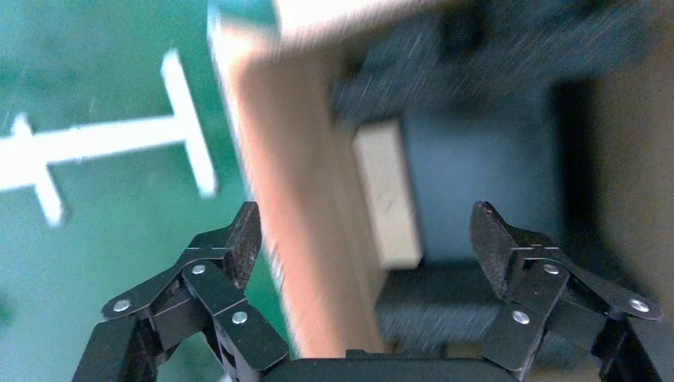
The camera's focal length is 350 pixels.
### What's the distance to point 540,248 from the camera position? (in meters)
The camera sees point 540,248 at a depth of 0.120 m.

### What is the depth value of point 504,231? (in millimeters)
Point 504,231 has a depth from the camera of 131 mm.

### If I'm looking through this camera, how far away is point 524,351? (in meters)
Point 524,351 has a depth from the camera of 0.075 m.

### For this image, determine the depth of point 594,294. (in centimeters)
The range from the camera to point 594,294 is 9.8 cm.

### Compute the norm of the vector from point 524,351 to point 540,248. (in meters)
The distance from point 524,351 to point 540,248 is 0.056 m.

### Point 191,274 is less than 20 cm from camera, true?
Yep.

